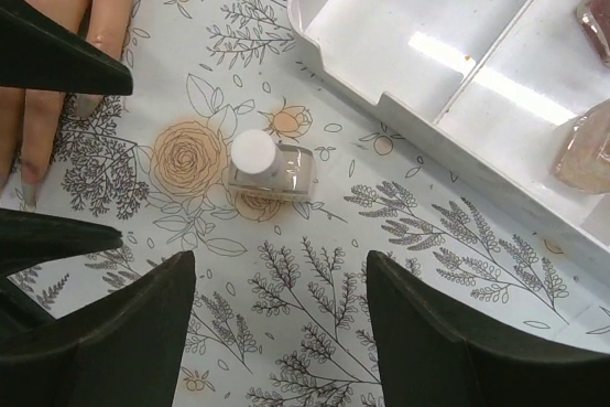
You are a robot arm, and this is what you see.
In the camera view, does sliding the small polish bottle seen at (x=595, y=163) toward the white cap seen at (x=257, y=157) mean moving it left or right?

Left

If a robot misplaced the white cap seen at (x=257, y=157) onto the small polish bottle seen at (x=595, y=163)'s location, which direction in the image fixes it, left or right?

Left

